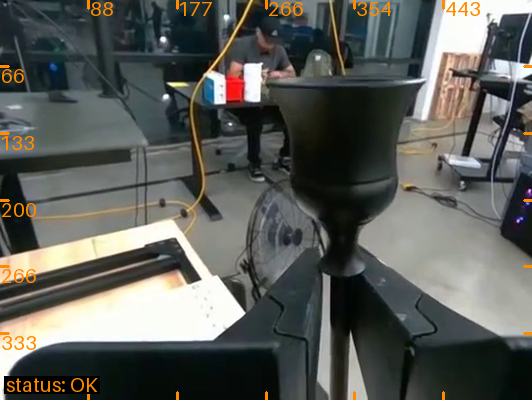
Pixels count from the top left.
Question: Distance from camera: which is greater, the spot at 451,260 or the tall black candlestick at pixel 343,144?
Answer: the spot at 451,260

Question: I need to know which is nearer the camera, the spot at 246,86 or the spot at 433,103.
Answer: the spot at 246,86

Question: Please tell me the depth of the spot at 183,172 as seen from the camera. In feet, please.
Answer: roughly 11.1 ft

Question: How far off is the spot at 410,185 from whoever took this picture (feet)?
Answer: roughly 10.7 ft

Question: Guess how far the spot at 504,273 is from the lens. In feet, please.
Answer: roughly 6.7 ft

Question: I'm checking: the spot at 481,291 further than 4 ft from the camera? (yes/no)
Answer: yes

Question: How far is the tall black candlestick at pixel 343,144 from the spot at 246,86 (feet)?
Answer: roughly 7.9 ft

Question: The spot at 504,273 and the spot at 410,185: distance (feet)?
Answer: roughly 4.4 ft

